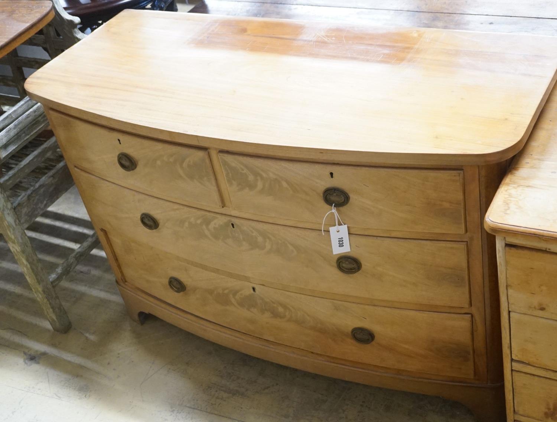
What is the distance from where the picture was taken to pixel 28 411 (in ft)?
5.98

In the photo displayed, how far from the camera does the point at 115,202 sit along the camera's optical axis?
5.47ft

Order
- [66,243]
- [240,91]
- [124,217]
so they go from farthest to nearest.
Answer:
[66,243] > [124,217] > [240,91]

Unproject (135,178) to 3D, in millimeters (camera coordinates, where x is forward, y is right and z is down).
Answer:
(1541, -353, -81)

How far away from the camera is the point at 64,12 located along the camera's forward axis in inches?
81.1

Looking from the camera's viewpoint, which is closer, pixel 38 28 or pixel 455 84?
pixel 455 84

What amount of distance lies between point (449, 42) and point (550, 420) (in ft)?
2.76

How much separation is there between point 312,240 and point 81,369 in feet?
3.22

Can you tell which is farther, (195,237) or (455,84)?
(195,237)

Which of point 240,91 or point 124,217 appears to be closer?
point 240,91

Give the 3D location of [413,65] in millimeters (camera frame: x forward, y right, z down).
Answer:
(1371, 297, -321)

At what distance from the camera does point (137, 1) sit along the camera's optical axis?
2.39 metres

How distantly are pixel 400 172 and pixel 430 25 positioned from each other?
82 centimetres

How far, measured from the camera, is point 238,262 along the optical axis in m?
1.54

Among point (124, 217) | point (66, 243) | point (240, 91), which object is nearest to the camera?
point (240, 91)

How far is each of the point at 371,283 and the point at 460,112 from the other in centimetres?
42

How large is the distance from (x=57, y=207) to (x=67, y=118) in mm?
1130

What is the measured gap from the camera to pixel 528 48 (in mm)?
1342

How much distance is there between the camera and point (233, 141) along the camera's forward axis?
1.24m

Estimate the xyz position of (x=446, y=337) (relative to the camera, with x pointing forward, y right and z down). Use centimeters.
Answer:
(140, 38, 29)

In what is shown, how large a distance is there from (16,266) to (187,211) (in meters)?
1.17

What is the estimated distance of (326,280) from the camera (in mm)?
1431

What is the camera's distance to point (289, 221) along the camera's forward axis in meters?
1.37
